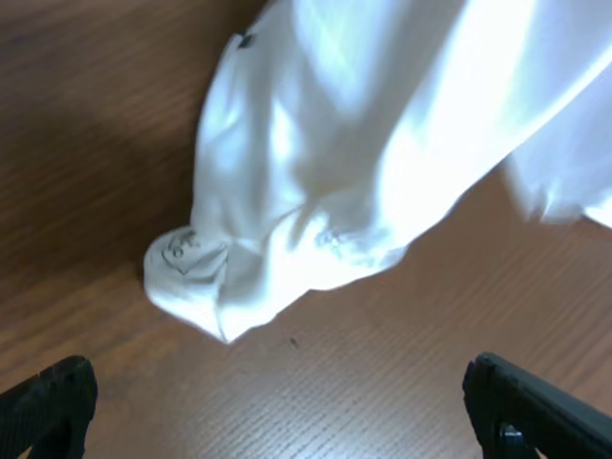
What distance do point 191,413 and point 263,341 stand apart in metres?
0.05

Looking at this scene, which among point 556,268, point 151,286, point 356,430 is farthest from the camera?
point 556,268

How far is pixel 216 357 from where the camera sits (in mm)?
217

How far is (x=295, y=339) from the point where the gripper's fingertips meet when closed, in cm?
13.6

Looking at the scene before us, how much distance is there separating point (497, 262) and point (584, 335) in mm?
74

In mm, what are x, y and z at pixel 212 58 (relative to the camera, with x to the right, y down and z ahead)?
(-57, -105, 249)

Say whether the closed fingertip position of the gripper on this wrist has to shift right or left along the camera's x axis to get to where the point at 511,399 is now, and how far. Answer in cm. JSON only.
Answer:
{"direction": "right", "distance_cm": 4.5}

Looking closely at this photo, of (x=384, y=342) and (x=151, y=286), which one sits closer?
(x=151, y=286)

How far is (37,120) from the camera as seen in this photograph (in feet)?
0.72

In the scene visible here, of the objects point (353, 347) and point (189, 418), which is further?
point (353, 347)

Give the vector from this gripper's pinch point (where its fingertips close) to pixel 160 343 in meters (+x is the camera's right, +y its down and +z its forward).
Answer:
(-0.070, 0.026, 0.117)

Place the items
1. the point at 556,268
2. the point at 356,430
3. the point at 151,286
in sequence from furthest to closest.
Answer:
1. the point at 556,268
2. the point at 356,430
3. the point at 151,286

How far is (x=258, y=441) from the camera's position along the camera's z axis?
0.701 ft

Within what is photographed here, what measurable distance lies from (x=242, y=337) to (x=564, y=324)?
0.668ft

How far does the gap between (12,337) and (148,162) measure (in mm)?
112

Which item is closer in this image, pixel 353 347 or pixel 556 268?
pixel 353 347

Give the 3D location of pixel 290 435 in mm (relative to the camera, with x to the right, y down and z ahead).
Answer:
(-9, 109, 218)

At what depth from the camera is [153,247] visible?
8.08 inches

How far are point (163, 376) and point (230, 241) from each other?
0.257 feet

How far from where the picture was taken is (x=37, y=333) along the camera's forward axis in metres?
0.20

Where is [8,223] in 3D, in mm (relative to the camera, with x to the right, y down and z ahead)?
(-155, -3, 205)

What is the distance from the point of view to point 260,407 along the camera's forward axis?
217 millimetres

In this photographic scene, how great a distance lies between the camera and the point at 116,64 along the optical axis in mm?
234

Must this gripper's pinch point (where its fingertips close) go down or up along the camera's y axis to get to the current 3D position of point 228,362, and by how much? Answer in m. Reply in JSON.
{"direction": "down", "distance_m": 0.037}

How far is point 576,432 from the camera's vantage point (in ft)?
0.21

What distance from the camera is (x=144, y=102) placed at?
0.768 ft

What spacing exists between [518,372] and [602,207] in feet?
0.85
